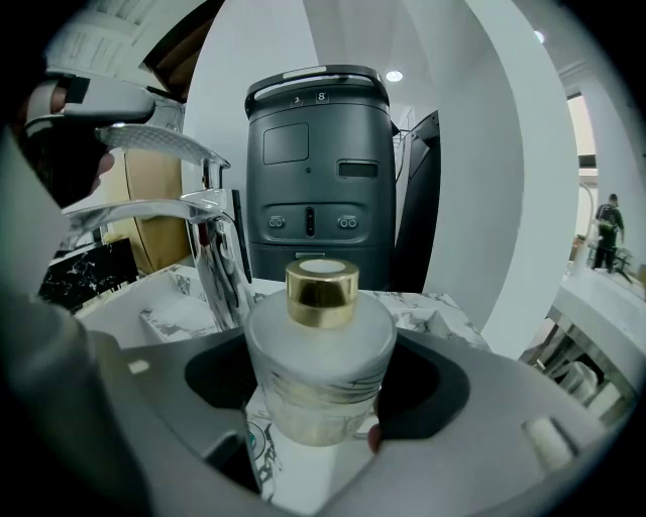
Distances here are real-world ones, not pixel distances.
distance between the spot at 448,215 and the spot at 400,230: 48 cm
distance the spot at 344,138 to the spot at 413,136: 49 cm
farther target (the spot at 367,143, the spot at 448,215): The spot at 367,143
